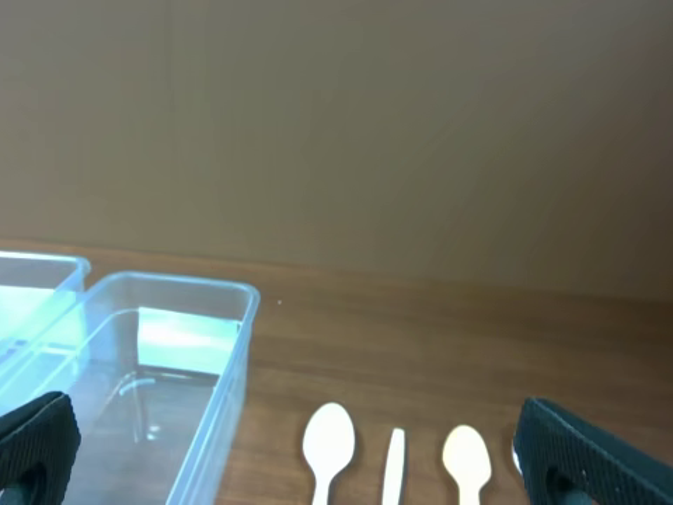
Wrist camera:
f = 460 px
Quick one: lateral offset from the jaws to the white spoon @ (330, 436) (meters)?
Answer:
0.025 meters right to line up with the white spoon @ (330, 436).
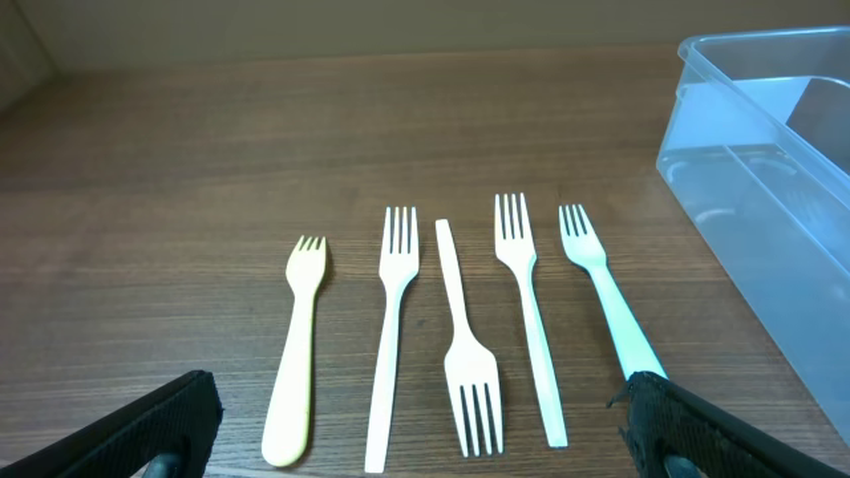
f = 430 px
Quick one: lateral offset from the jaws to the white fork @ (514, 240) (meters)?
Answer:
0.063 meters right to line up with the white fork @ (514, 240).
